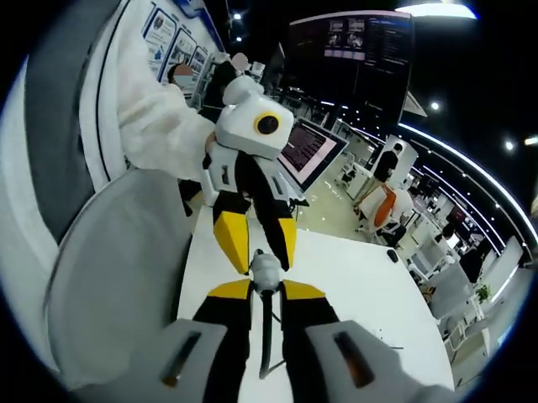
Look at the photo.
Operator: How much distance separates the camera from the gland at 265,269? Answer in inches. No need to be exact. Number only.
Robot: 5
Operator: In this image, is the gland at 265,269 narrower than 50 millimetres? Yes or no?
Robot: Yes
